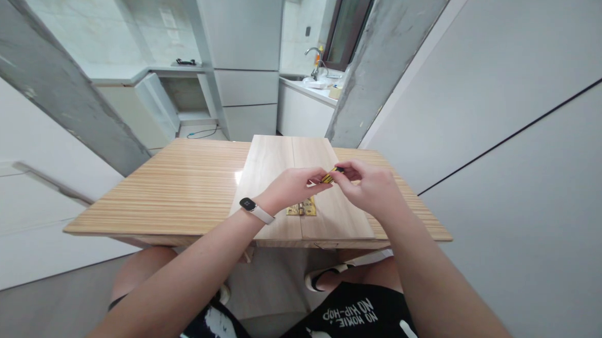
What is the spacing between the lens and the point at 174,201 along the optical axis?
0.378 m

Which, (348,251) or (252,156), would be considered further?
(348,251)

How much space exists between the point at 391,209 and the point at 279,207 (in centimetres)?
17.1

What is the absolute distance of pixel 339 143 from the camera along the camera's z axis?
3.111 feet

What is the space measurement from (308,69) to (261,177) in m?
2.200

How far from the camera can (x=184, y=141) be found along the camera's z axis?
602mm

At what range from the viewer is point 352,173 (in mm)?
310

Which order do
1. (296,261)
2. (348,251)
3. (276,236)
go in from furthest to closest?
(348,251)
(296,261)
(276,236)

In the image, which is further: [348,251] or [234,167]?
[348,251]

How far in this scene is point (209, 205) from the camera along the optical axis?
14.94 inches

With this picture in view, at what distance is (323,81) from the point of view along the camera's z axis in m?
1.226

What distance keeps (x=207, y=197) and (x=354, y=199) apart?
13.99 inches

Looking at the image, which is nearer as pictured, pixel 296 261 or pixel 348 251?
pixel 296 261

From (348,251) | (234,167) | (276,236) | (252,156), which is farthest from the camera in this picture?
(348,251)

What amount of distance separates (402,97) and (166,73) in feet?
7.042

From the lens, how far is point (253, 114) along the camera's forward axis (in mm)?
1513

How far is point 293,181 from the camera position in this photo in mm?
285

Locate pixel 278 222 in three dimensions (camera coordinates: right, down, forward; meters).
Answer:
(-0.053, 0.165, 0.370)

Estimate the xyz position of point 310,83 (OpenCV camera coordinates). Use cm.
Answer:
(6.4, -83.5, 118.7)

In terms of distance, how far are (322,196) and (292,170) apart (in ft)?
0.627

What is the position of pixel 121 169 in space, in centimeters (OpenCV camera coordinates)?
(-52.5, 0.4, 43.0)

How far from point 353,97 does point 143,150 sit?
37.35 inches

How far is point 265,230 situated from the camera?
1.164ft
